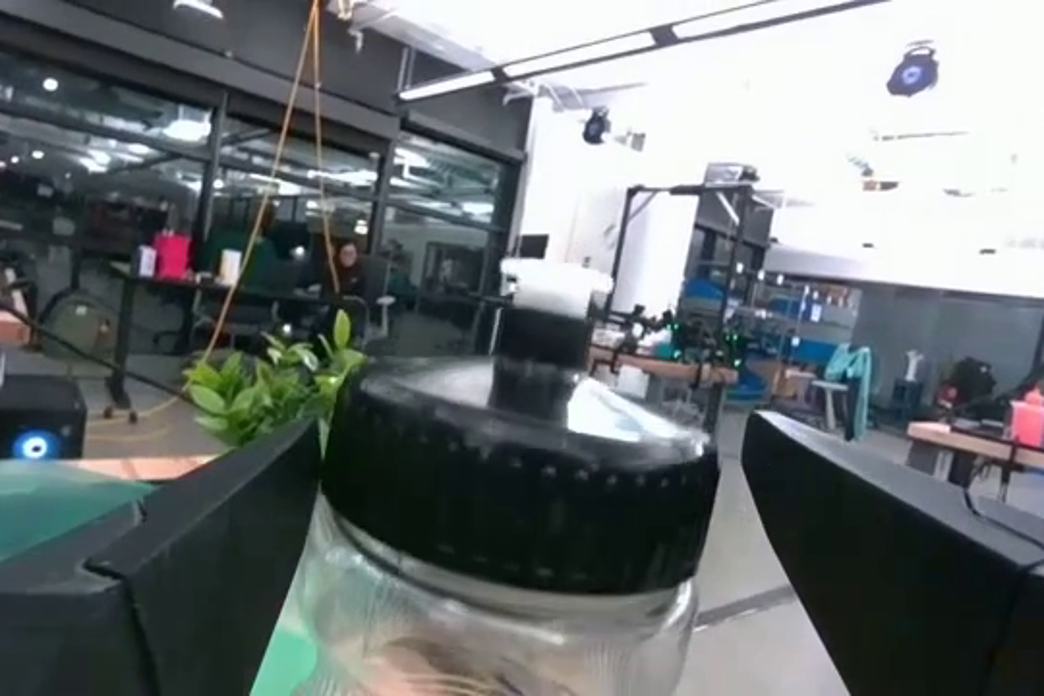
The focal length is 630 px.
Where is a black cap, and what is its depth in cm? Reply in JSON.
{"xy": [553, 499], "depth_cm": 9.2}
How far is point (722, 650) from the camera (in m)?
2.172
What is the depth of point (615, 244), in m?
4.487
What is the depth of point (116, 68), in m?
3.877
